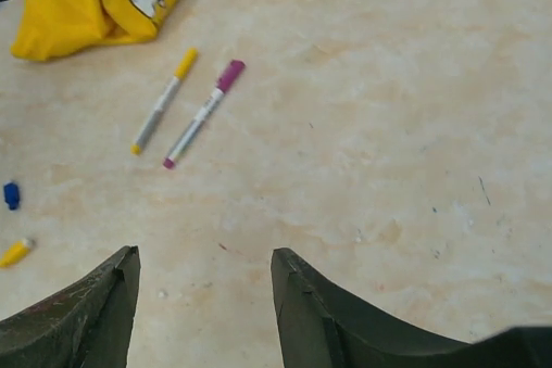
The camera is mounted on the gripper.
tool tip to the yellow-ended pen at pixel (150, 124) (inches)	13.0
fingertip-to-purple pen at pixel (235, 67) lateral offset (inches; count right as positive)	0.9
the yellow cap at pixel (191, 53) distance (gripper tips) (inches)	15.1
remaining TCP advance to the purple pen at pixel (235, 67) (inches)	12.5
